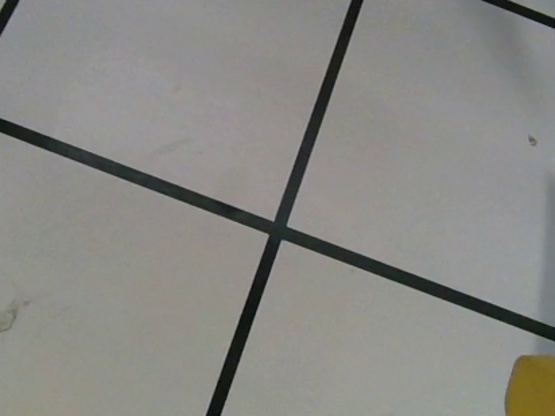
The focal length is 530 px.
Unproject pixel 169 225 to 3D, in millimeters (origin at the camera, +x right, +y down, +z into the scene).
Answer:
(-31, 5, 150)

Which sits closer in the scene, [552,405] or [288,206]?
[552,405]

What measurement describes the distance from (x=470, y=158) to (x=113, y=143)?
0.358 ft

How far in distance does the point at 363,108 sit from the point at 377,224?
0.04 meters

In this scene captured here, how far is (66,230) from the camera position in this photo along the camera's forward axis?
0.14 metres

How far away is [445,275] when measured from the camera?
16.1cm

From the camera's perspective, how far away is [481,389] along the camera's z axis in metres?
0.16

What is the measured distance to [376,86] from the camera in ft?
0.55

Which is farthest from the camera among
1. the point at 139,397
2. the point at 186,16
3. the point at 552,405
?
the point at 186,16

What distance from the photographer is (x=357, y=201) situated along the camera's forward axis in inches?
6.33

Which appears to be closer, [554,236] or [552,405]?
[552,405]

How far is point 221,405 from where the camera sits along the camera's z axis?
144mm

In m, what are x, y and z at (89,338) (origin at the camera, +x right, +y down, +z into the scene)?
(-0.051, 0.035, 0.141)

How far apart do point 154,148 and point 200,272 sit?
0.04 m

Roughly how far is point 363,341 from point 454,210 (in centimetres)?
4.9

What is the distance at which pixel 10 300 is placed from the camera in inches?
5.47

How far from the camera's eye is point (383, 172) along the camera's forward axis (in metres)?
0.16

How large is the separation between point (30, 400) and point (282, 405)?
0.218ft

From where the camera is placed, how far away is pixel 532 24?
0.18 m

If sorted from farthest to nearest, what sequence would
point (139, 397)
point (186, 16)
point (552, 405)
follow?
point (186, 16)
point (139, 397)
point (552, 405)

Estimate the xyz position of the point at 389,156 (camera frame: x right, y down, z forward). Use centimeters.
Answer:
(3.4, -1.6, 16.5)

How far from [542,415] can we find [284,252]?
0.259 ft
